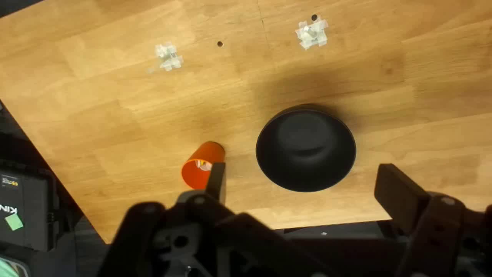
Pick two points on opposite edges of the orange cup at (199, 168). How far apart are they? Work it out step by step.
True size ≈ 10.2 cm
Opposite edges: (188, 185), (217, 143)
Size in the image = √((217 − 188)² + (185 − 143)²) = 51 px
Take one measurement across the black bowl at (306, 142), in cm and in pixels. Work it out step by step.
True size ≈ 17.0 cm
Opposite edges: (267, 122), (343, 177)
Size in the image = √((343 − 267)² + (177 − 122)²) = 94 px
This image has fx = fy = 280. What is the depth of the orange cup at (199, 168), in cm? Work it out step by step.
Depth = focal length × true size ÷ size in the image = 280 × 10.2 ÷ 51 = 56.0 cm
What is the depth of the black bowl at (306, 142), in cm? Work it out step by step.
Depth = focal length × true size ÷ size in the image = 280 × 17.0 ÷ 94 = 50.6 cm
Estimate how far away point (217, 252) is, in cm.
9.8
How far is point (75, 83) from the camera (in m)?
0.57
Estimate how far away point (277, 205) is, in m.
0.65
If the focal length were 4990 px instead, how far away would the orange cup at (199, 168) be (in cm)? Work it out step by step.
Depth = focal length × true size ÷ size in the image = 4990 × 10.2 ÷ 51 = 998.0 cm
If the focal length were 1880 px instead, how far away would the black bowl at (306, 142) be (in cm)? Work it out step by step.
Depth = focal length × true size ÷ size in the image = 1880 × 17.0 ÷ 94 = 340.0 cm
